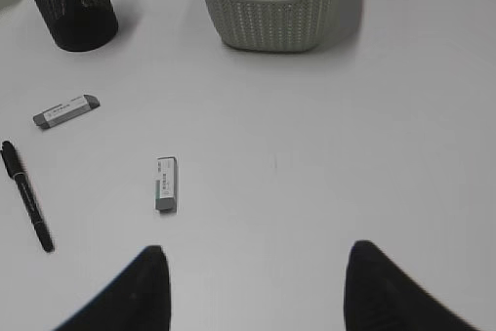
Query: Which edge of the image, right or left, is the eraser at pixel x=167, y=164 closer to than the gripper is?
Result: left
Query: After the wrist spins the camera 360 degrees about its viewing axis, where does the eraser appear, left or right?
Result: left
